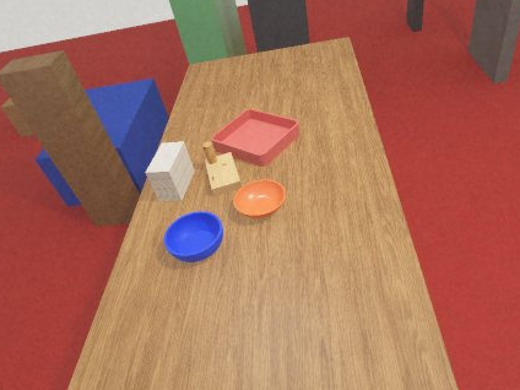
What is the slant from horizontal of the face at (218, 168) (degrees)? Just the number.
2

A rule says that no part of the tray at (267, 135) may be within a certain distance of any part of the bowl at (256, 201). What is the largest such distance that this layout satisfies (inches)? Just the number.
4

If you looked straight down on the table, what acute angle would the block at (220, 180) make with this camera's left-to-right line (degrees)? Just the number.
77

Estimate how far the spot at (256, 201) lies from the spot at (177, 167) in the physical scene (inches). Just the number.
8

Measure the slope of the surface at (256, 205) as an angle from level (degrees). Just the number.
2

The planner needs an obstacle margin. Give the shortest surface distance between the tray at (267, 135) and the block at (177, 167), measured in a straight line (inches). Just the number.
3

